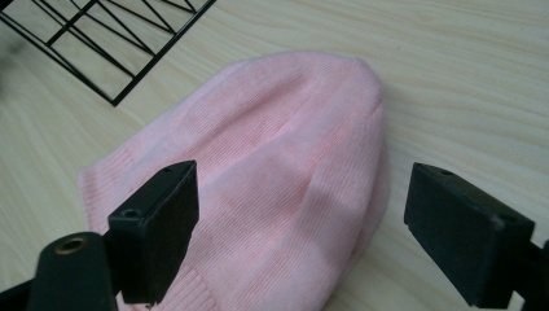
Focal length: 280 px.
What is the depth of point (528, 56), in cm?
17.9
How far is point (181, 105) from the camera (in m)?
0.20
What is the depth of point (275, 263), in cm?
15.3
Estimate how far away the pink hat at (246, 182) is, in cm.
19.1
